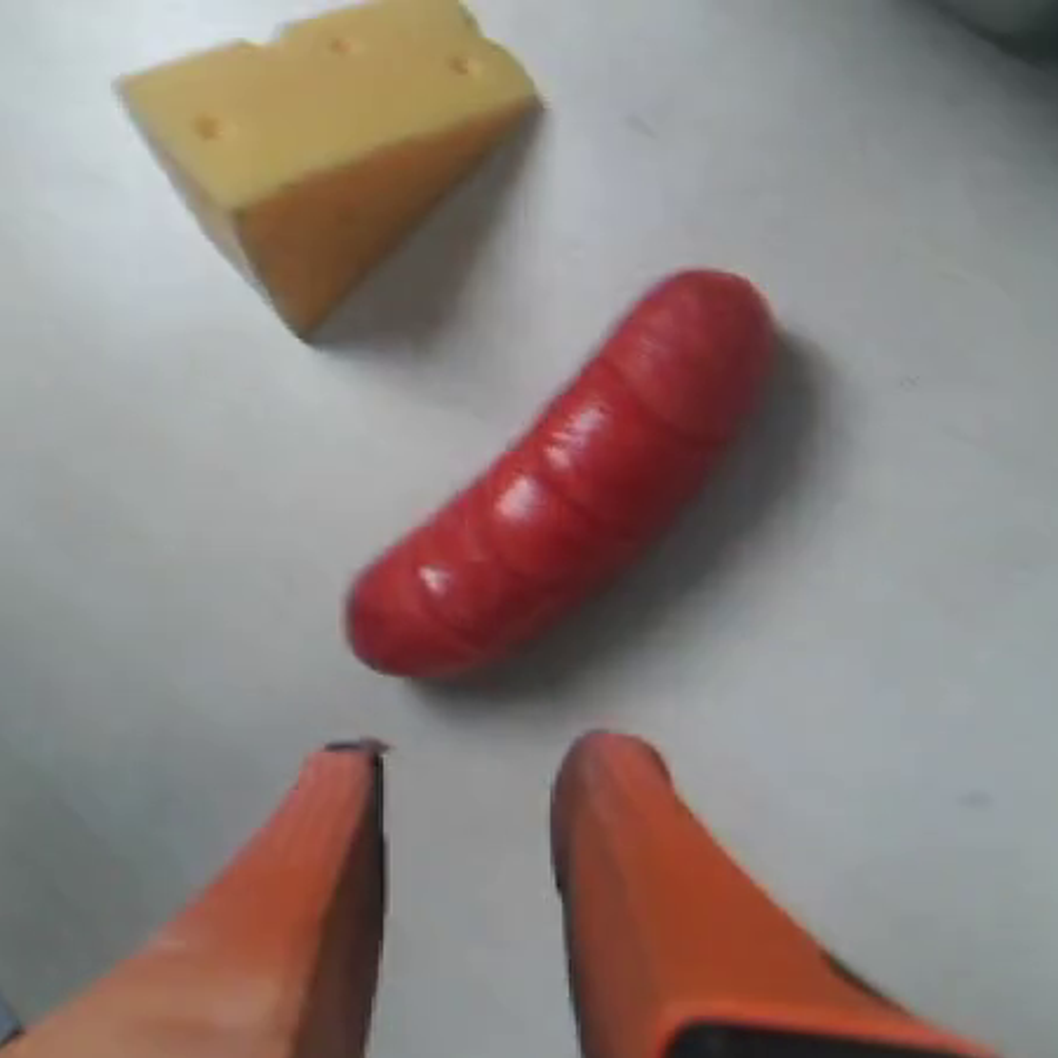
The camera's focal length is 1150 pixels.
object width the sausage located at (570, 471) = 3 centimetres
length (the sausage located at (570, 471)) = 9 centimetres
the sausage located at (570, 471) distance from the cheese located at (325, 142) = 7 centimetres
